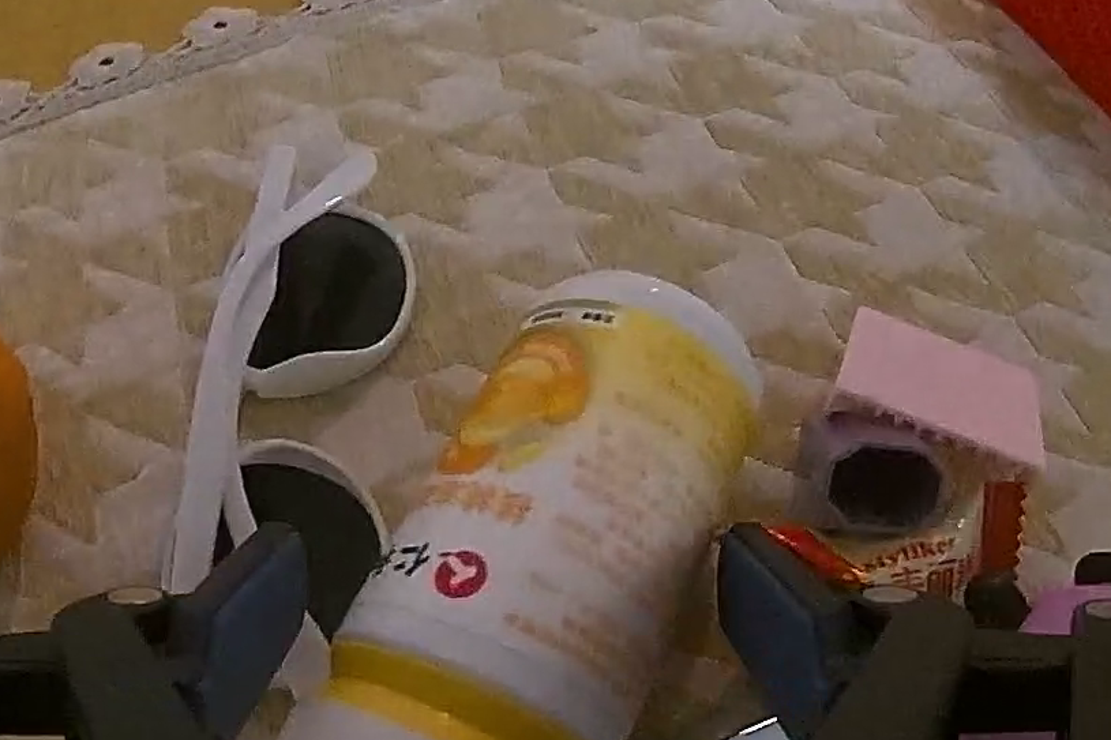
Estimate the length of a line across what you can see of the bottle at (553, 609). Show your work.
True size ≈ 4.2 cm
Endpoints: (402, 523), (656, 668)
Size in the image = √((656 - 402)² + (668 - 523)²) = 292 px
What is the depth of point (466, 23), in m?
0.28
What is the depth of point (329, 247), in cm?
22.0
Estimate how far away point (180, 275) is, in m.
0.22
